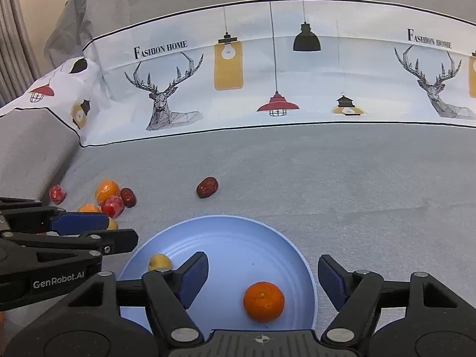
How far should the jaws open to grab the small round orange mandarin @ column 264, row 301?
1.5 inches

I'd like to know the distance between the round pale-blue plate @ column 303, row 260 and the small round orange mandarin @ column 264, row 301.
2.2 inches

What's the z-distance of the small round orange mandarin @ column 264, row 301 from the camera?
8.6 inches

